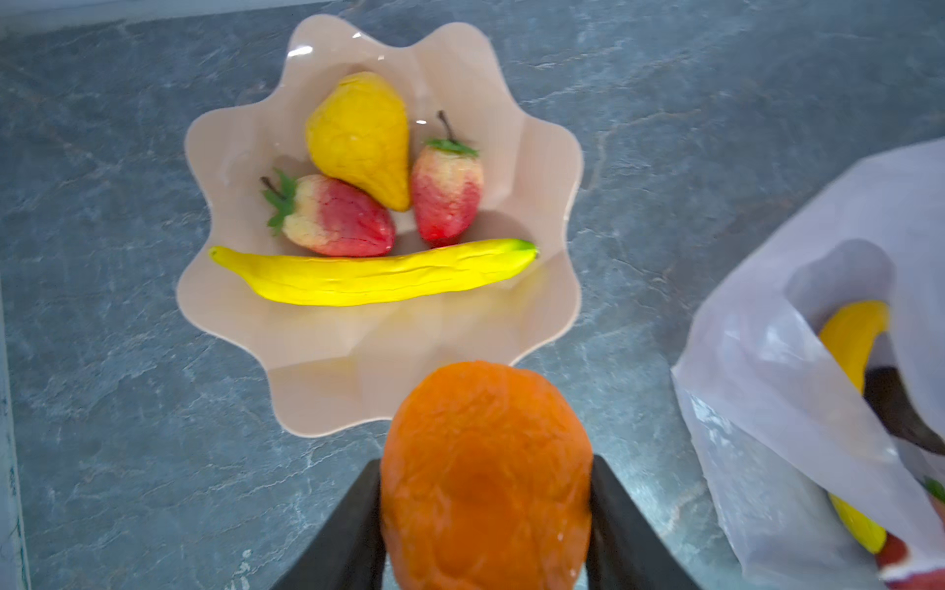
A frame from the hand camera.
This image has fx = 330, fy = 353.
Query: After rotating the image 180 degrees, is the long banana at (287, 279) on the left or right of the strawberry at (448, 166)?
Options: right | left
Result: right
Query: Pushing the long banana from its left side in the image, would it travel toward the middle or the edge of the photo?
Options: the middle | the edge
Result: the middle
